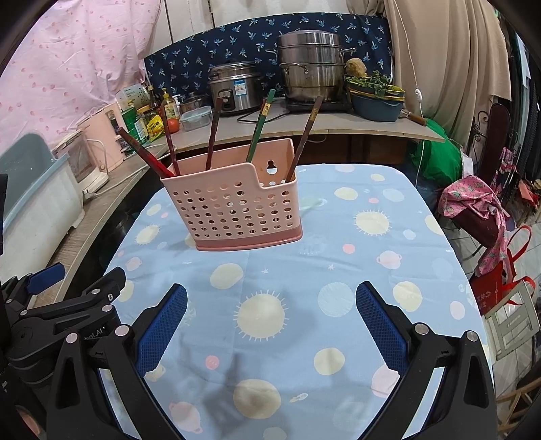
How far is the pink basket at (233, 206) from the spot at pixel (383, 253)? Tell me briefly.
Looks like 23.1 cm.

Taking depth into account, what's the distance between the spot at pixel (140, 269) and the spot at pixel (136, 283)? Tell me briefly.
3.1 cm or so.

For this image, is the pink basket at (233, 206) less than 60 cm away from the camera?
yes

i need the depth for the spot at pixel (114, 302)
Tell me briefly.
Estimated at 28.3 cm.

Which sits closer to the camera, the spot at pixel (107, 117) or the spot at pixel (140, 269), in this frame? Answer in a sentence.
The spot at pixel (140, 269) sits closer.

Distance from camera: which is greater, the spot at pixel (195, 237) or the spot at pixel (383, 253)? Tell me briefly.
Probably the spot at pixel (195, 237).

